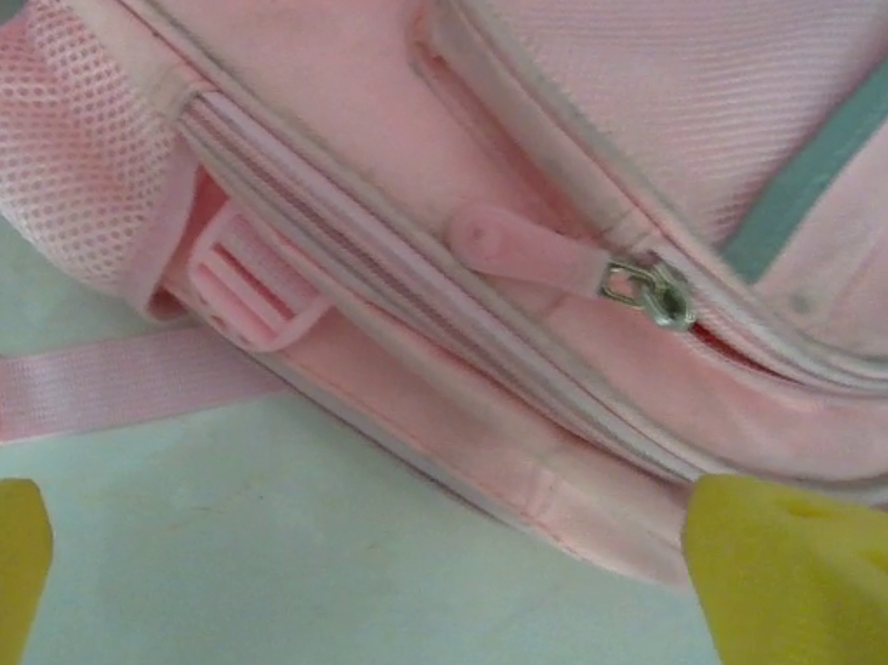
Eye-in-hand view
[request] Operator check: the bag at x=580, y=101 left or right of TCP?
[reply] right
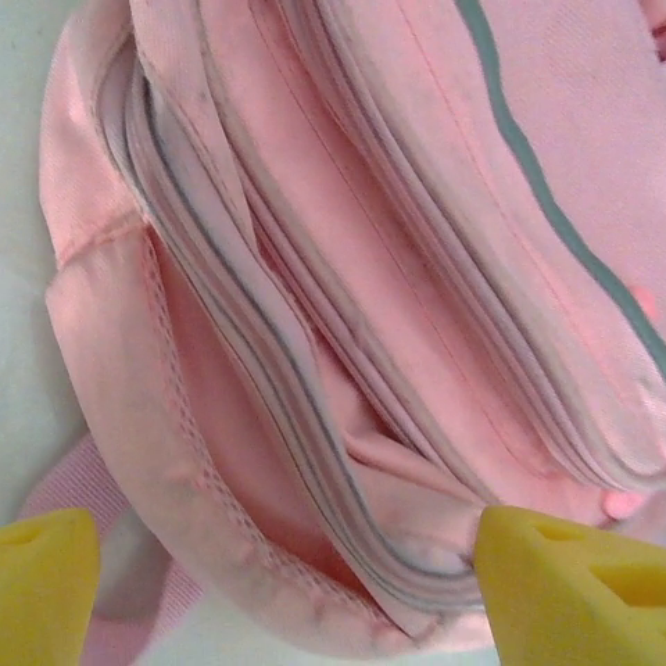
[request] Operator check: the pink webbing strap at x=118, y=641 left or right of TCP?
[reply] left
